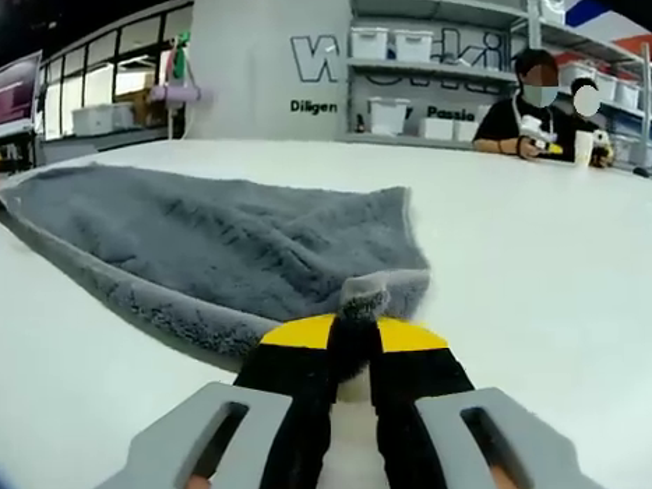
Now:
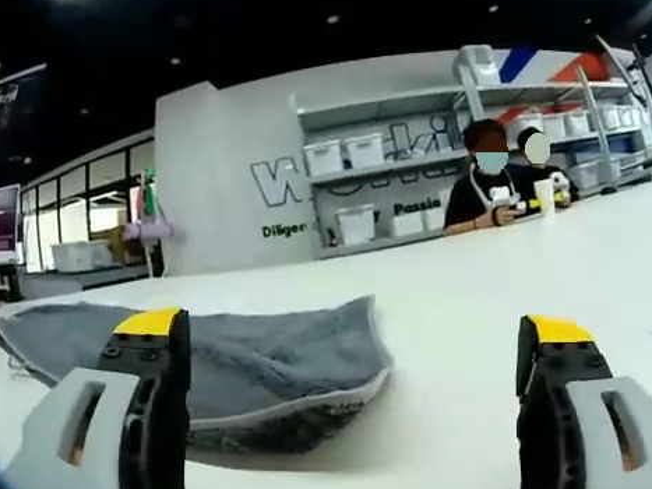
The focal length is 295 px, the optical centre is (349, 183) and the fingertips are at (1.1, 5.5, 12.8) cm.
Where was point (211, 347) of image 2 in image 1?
[224, 217]
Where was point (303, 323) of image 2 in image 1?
[330, 204]
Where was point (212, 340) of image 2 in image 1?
[227, 208]
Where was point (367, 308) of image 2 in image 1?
[402, 201]
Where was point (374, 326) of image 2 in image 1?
[409, 224]
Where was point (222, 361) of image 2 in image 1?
[235, 234]
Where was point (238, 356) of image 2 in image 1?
[254, 232]
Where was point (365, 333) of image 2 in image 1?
[398, 230]
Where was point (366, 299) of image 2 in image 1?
[402, 191]
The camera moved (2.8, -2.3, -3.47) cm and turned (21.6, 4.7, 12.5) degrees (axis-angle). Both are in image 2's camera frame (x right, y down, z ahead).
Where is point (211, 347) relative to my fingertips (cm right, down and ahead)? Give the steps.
Same point in image 1: (224, 217)
Lens distortion: too large to triangulate
Estimated depth ≈ 25.7 cm
Right of the camera ≈ -14.9 cm
Down from the camera ≈ 17.7 cm
From the fingertips = (right, down, depth) − fingertips = (-14.9, 17.7, 25.7) − (1.1, 5.5, 12.8) = (-16.0, 12.2, 12.9) cm
Would the fingertips close on that exact spot? no
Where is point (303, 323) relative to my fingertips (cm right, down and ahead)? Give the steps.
Same point in image 1: (330, 204)
Lens distortion: too large to triangulate
Estimated depth ≈ 34.2 cm
Right of the camera ≈ -5.8 cm
Down from the camera ≈ 17.8 cm
From the fingertips = (right, down, depth) − fingertips = (-5.8, 17.8, 34.2) − (1.1, 5.5, 12.8) = (-6.9, 12.3, 21.4) cm
Would the fingertips close on that exact spot? no
